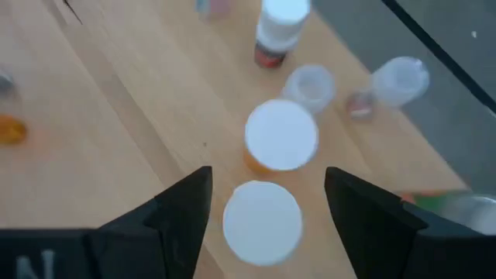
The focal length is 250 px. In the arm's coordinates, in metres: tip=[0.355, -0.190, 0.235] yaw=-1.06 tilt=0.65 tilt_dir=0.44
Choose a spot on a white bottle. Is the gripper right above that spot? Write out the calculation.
White bottle: at (279, 27)
Spot straight below the gripper: (263, 189)
Offset right in the picture ≈ 0.012 m
Offset up in the picture ≈ 0.106 m
Picture right, in the arm's axes = (cos(yaw), sin(yaw)) = (cos(-1.06), sin(-1.06)) = (0.489, -0.872)
Picture up, in the arm's axes = (-sin(yaw), cos(yaw)) = (0.872, 0.489)
Move = offset right × picture right + offset up × picture up = 0.012 × (0.489, -0.872) + 0.106 × (0.872, 0.489) = (0.098, 0.041) m
New position = tip + move = (0.355, -0.190) + (0.098, 0.041) = (0.453, -0.149) m
Length of the move = √(0.098² + 0.041²) = 0.106 m
Lined up (within 0.02 m)? 0.106 ≥ 0.02, so no
